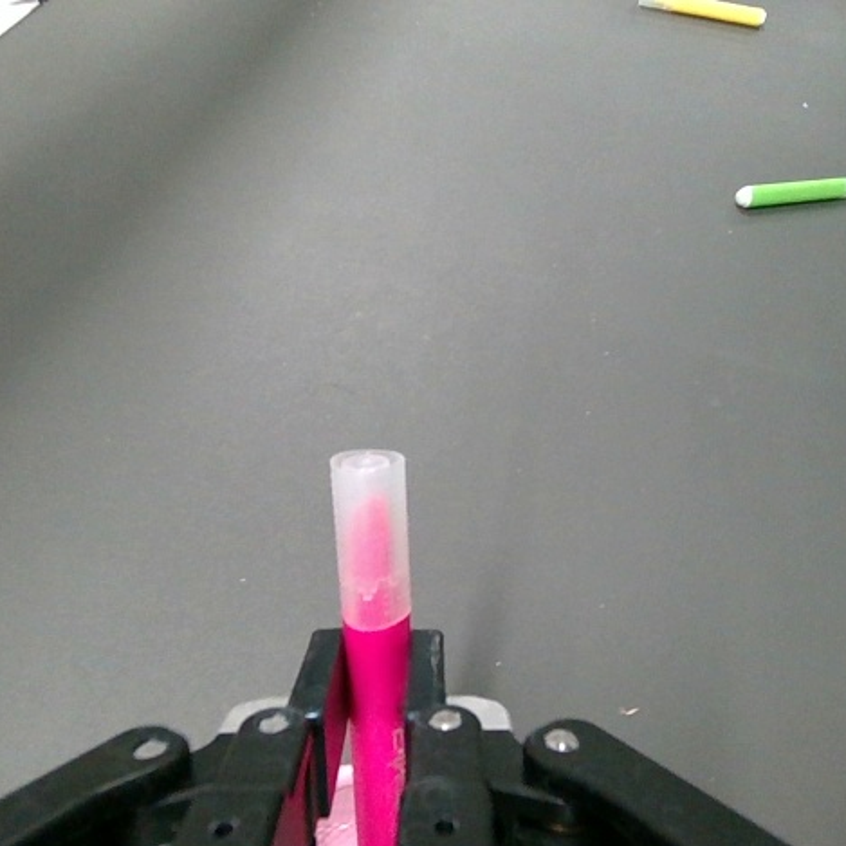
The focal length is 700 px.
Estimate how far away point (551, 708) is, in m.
0.311
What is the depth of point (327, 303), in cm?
43.5
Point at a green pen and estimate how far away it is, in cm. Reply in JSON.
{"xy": [828, 188], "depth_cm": 55.1}
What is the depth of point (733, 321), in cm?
46.6
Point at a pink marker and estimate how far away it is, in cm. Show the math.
Position in the image: (368, 478)
Opposite edges: (348, 659), (409, 656)
Size in the image = √((409 − 348)² + (659 − 656)²) = 61 px
True size ≈ 1.3 cm
Depth = focal length × true size / size in the image = 700 × 1.3 / 61 = 14.9 cm
